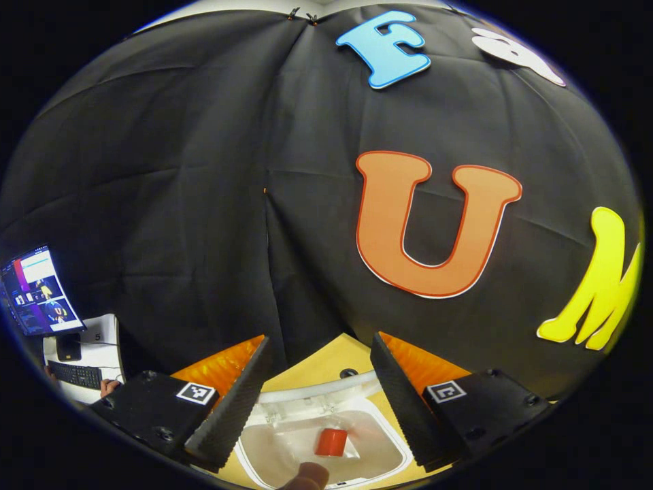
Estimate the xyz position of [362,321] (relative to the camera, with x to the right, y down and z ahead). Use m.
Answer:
(0.092, 0.222, 0.522)

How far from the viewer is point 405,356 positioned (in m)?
0.11

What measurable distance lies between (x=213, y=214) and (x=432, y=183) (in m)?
0.56

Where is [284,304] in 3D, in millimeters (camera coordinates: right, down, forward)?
(-148, 239, 735)

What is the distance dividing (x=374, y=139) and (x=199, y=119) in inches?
18.35

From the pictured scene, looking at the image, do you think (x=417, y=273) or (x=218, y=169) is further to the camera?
(x=218, y=169)

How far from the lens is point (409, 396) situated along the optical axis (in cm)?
7.3

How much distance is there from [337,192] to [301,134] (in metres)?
0.21

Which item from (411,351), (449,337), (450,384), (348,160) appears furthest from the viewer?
(348,160)

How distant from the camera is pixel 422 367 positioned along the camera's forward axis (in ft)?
0.30

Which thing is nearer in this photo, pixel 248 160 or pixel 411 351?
pixel 411 351

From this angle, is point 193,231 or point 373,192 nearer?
point 373,192

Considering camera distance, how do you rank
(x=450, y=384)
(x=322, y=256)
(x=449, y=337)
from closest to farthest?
(x=450, y=384), (x=449, y=337), (x=322, y=256)

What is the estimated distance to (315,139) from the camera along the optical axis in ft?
1.55

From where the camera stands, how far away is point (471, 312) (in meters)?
0.32

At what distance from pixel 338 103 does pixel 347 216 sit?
0.31 m

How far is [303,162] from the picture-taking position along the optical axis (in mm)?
508

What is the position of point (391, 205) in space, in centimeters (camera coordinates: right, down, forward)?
(12.5, -8.7, 39.9)

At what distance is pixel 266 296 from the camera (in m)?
0.75

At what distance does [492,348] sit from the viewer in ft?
0.95

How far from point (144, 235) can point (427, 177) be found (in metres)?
0.74

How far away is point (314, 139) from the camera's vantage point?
474mm

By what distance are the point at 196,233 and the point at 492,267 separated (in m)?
0.73
